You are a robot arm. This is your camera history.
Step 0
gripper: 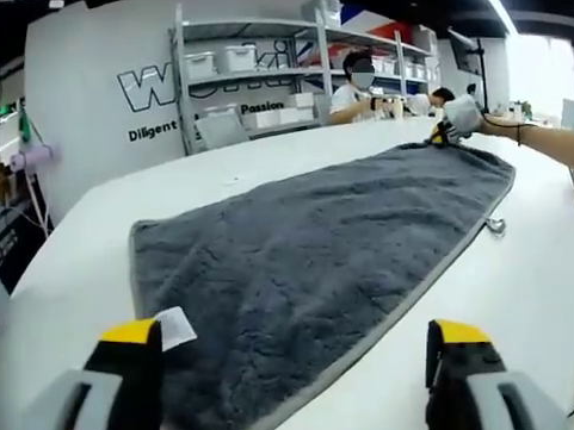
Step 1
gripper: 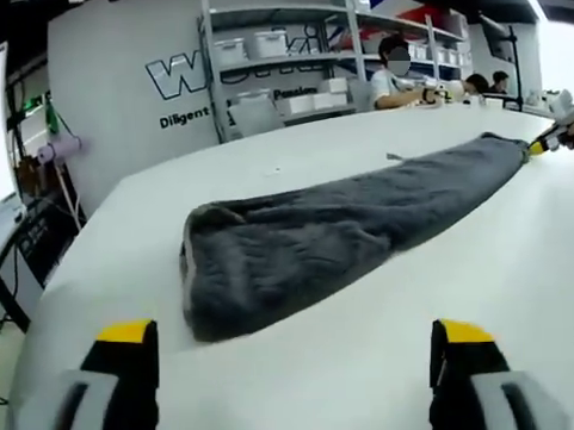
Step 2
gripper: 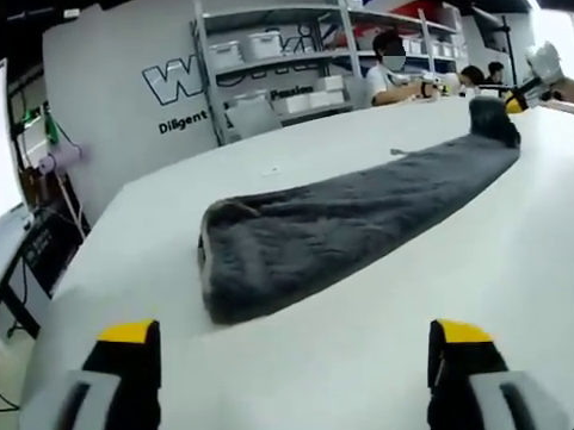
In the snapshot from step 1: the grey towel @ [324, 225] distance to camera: 25 cm
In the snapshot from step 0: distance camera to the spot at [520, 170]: 38 cm
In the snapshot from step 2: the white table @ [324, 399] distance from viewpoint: 12 cm
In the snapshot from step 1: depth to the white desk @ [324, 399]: 12 cm
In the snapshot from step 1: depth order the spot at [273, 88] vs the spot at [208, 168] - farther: the spot at [273, 88]
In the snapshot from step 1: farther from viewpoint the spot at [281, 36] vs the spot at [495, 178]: the spot at [281, 36]
